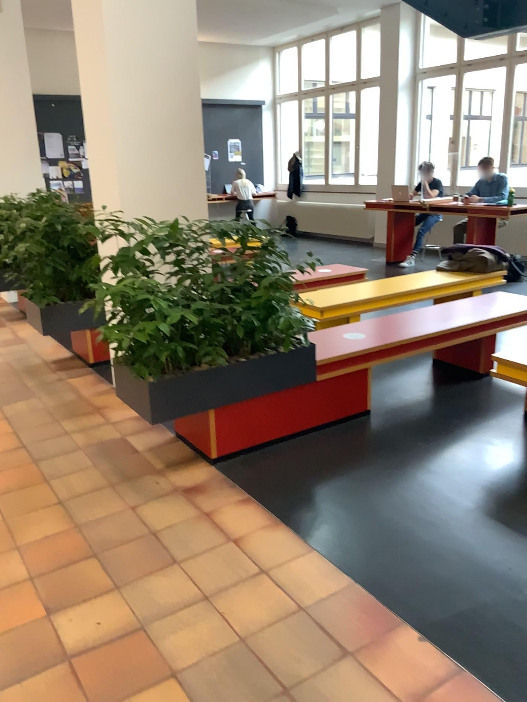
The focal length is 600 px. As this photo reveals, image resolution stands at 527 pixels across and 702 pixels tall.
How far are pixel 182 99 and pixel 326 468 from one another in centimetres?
231

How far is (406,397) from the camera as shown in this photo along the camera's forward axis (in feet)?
12.9

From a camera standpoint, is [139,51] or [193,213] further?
[193,213]

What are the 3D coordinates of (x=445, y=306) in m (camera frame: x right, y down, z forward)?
(1.36, -0.33, 4.51)

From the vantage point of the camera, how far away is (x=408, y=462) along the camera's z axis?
3.13 metres

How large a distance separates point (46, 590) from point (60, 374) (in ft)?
8.06

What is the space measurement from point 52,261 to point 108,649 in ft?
10.5

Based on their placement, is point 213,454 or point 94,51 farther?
point 94,51

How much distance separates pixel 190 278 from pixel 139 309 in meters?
0.31

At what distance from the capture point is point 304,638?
1.99m

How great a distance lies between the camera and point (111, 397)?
398cm

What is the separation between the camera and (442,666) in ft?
6.15

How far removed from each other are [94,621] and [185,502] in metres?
0.79

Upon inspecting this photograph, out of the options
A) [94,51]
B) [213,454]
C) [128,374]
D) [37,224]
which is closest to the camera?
[128,374]

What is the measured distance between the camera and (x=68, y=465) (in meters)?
3.17

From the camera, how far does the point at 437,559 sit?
2.36m

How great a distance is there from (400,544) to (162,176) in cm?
249

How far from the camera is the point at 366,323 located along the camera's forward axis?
401cm

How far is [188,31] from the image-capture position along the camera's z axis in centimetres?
355

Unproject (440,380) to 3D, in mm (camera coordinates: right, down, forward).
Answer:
(1252, 208, 4280)

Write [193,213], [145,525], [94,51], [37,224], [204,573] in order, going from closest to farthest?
[204,573] < [145,525] < [94,51] < [193,213] < [37,224]

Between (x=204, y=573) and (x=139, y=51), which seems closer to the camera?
(x=204, y=573)

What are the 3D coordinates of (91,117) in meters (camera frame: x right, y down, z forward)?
(-1.03, -1.41, 3.62)
